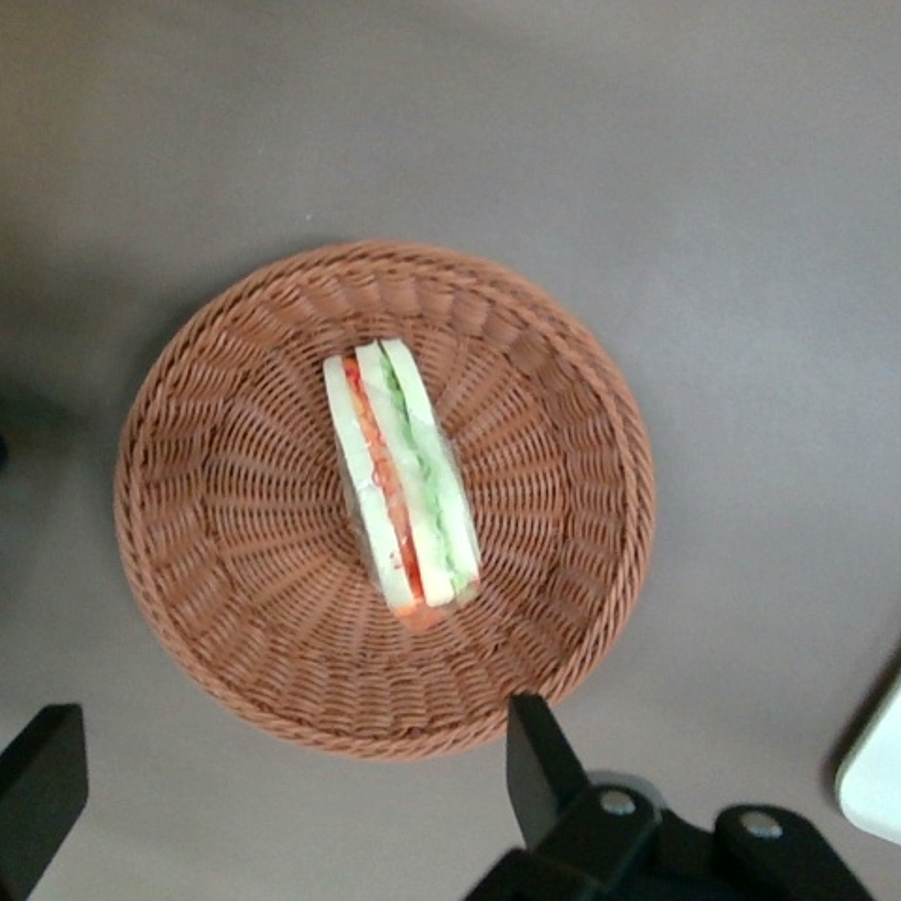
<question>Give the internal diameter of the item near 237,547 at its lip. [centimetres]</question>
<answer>27.4</answer>
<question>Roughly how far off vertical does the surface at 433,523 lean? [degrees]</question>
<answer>50</answer>
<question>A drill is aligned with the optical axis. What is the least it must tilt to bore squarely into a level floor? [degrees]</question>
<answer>12</answer>
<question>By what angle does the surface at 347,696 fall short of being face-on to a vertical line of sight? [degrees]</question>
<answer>61</answer>
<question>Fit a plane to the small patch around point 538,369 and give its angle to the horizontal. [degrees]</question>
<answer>64</answer>
